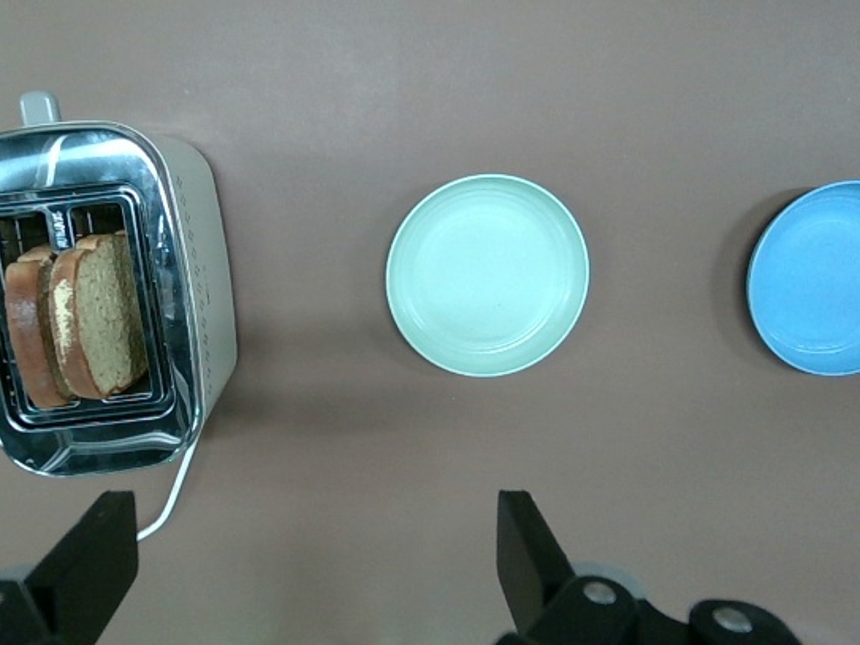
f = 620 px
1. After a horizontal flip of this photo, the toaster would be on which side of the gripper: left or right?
right
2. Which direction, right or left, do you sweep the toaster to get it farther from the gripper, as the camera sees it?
left
